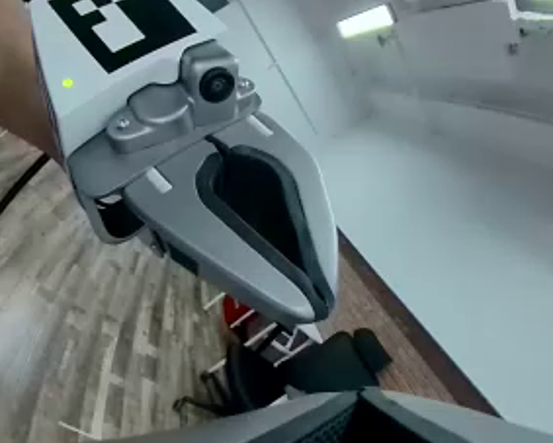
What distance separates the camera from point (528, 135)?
1648mm

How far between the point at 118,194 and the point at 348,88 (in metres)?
4.315

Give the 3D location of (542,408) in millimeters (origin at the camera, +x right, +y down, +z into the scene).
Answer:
(1114, 832, 795)

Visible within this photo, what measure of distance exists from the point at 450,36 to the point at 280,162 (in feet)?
6.867

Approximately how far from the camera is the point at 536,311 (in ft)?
3.592

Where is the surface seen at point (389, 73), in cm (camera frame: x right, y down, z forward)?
(121.3, -174.8, 307.4)

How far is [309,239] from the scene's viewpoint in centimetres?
14.0

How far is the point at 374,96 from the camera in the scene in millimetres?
3724

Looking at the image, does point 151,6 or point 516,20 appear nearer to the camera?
point 151,6

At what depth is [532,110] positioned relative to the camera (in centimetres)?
155.0

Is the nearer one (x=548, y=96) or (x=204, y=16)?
(x=204, y=16)

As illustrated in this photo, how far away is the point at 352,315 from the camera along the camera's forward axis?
2.020 metres

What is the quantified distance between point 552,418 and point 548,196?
4.829 ft

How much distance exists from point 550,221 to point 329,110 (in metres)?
3.205

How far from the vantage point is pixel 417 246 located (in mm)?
1924

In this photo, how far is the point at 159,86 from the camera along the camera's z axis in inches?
5.67

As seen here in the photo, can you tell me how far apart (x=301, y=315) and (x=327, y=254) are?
0.102 feet

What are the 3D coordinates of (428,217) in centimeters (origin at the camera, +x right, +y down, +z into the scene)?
(114.8, -4.5, 205.1)

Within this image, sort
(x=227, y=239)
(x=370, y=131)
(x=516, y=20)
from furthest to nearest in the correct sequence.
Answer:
(x=370, y=131) → (x=516, y=20) → (x=227, y=239)

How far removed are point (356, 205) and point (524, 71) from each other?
5.906 feet

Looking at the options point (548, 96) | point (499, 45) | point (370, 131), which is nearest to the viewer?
point (499, 45)

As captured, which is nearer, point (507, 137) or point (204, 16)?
point (204, 16)

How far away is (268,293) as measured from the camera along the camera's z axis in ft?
0.412
